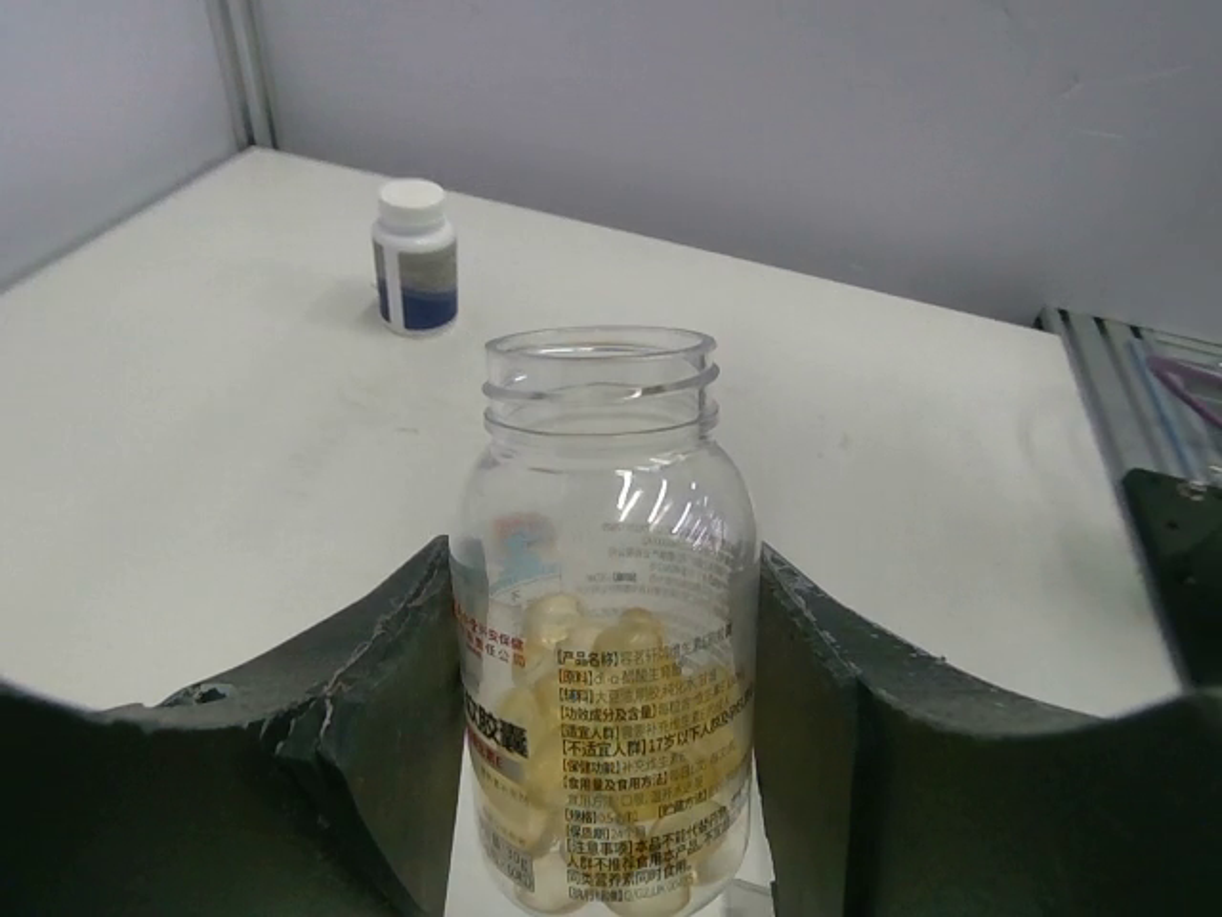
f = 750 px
Planning a pinch grasp on the white-capped bottle: how wide is it? Roughly is fine. Spell it out.
Two inches.
Looking at this picture, how long is the white-capped bottle? Roughly is fine. Spell it out.
Four inches.
